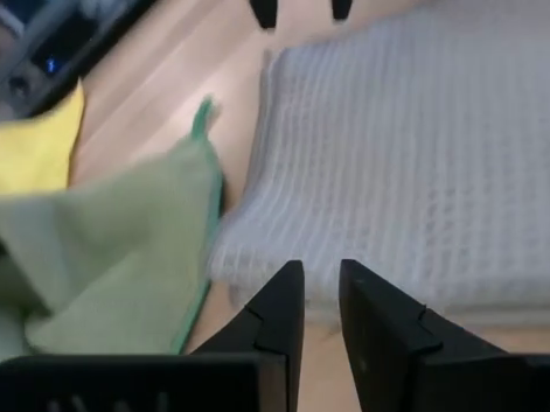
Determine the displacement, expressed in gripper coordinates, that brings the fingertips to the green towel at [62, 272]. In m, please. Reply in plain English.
In the end effector's own frame, reaching the green towel at [62, 272] takes a move of 0.146 m to the left, 0.059 m down and 0.110 m forward.
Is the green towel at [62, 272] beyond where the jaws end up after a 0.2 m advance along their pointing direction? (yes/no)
no
